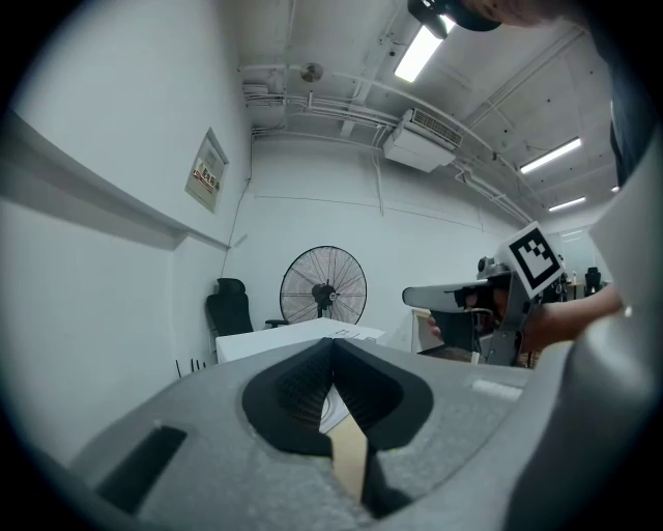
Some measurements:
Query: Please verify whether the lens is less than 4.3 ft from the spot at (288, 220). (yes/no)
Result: No
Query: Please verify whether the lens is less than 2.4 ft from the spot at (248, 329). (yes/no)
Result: No
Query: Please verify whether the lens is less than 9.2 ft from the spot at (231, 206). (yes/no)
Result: Yes
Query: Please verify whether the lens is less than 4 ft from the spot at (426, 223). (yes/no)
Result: No
